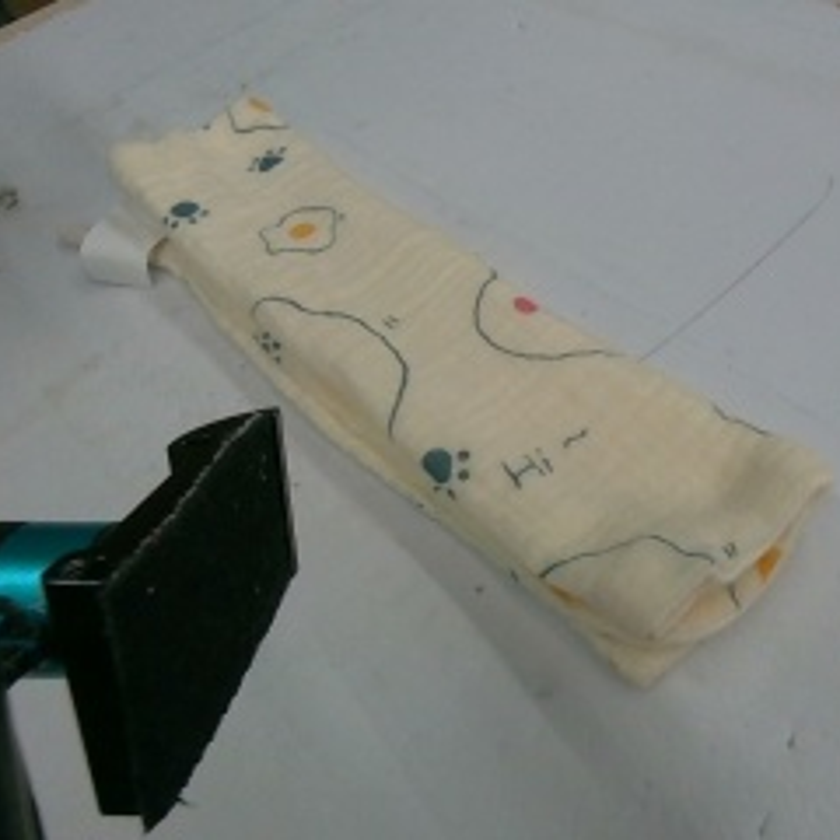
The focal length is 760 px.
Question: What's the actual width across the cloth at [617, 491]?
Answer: 7.0 cm

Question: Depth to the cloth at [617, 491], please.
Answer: 19.0 cm

